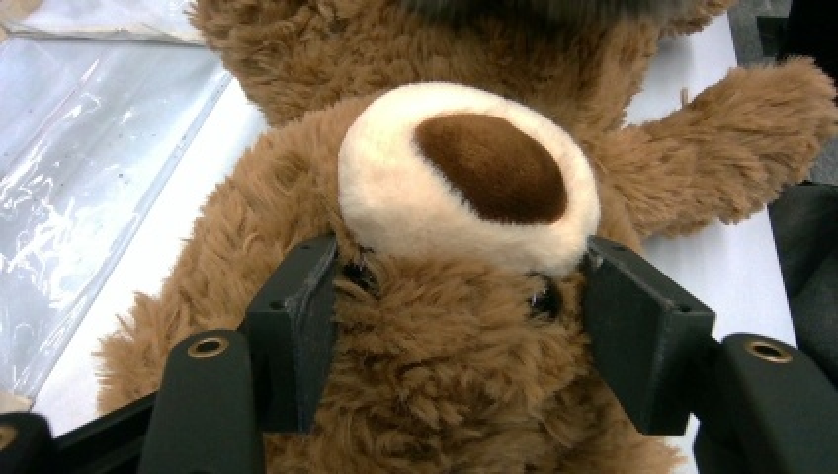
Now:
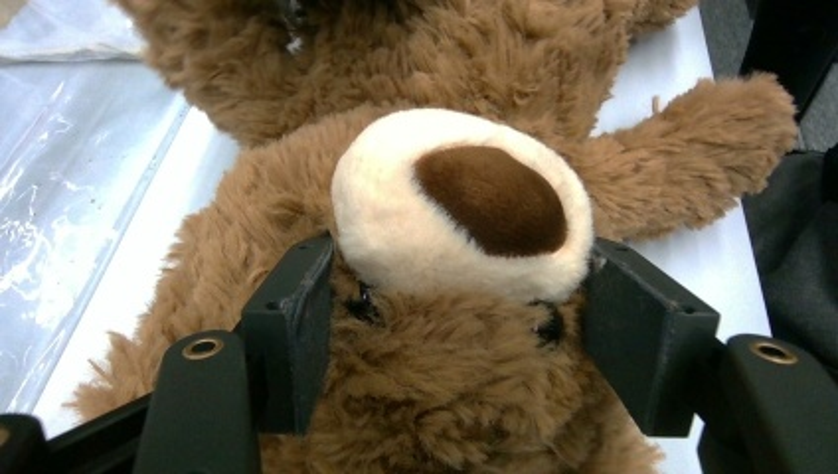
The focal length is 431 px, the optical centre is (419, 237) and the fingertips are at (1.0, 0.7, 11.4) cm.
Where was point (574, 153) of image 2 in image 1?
[596, 141]
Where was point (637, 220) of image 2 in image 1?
[666, 212]
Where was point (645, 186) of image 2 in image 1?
[673, 176]
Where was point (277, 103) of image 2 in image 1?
[310, 89]
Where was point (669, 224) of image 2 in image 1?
[701, 216]
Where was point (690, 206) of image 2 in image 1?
[724, 197]
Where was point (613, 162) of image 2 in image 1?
[639, 152]
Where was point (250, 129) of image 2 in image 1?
[279, 109]
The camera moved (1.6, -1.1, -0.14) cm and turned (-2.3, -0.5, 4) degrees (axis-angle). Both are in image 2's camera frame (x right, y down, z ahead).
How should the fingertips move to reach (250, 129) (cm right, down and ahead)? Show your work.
In image 1: (279, 109)
Lens distortion: small
Corrected for the turn = (279, 109) rotated by (2.3, 0.5, -4) degrees = (272, 100)
Disparity in y = 100 - 129 = -29 px
Pixels from centre = 100 - 237 = -137 px
Depth = (focal length * move down - pixels from centre * move ahead) / disparity = (431 * (-1.1) - (-137) * (-0.14)) / (-29) = (-474.1 - 19.18) / (-29) = -493.28 / (-29) = 17.0 cm
Right of the camera = (x - centre x) * depth / focal length = (250 - 419) * 17.0 / 431 = -6.7 cm
Down from the camera = (y - centre y) * depth / focal length = (129 - 237) * 17.0 / 431 = -4.3 cm
Offset = (right, down, depth) - fingertips = (-6.7, -4.3, 17.0) - (1.0, 0.7, 11.4) = (-7.7, -5.0, 5.6) cm
Between the fingers? no
